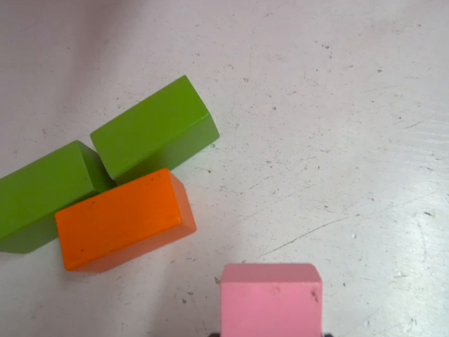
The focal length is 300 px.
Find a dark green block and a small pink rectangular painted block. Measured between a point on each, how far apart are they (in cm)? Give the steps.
Dark green block: pixel (151, 138), depth ≈ 15.8 cm
Small pink rectangular painted block: pixel (270, 295), depth ≈ 8.4 cm
Offset across the image ≈ 8.0 cm
Depth offset = 15.8 - 8.4 = 7.4 cm
Straight-line distance = sqrt(offset across the image^2 + depth offset^2) = sqrt(8.0^2 + 7.4^2) = 10.9 cm
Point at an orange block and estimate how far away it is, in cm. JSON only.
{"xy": [138, 217], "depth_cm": 14.8}
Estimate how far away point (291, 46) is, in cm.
20.4
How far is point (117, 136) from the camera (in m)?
0.158
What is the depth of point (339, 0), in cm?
21.3
